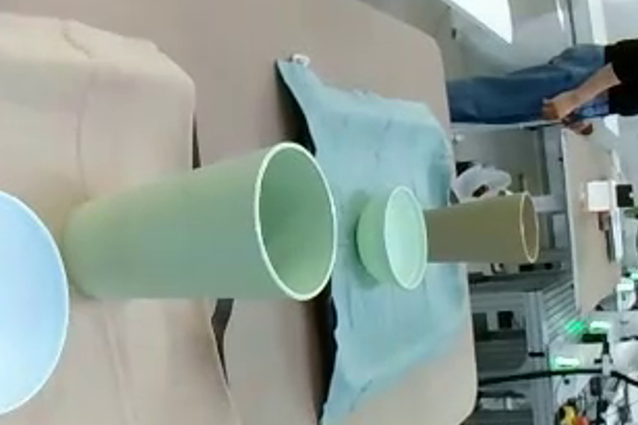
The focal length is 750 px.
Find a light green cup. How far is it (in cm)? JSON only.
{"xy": [241, 224], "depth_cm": 39.8}
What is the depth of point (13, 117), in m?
0.430
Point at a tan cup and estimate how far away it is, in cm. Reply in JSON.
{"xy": [496, 229], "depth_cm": 95.8}
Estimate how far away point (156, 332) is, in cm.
56.2
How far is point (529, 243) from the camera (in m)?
0.961
